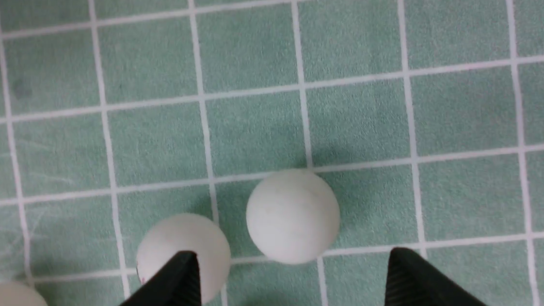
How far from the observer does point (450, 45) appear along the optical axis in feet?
0.661

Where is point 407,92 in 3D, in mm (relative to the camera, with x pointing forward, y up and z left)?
(203, 28, -62)

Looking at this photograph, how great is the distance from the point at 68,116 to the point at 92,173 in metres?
0.030

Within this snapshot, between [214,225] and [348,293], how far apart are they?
0.072m

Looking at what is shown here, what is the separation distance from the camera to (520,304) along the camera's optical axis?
19.8cm

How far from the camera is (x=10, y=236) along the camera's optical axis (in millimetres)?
220

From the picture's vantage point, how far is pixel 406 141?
20.2 centimetres

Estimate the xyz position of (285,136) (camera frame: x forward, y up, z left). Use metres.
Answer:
(0.208, 0.008, -0.007)

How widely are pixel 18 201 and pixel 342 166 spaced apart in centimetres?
16.0

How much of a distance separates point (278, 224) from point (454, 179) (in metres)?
0.090

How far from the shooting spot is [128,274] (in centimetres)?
21.5

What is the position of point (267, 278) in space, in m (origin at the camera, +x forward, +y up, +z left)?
(0.209, -0.060, 0.002)

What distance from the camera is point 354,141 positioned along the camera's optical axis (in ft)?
0.671

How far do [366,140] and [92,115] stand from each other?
0.132 m

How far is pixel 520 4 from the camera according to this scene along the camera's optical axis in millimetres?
199

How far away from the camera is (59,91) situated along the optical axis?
21.7 centimetres

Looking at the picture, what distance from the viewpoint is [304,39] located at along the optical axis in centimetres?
20.7

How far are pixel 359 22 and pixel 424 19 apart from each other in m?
0.029
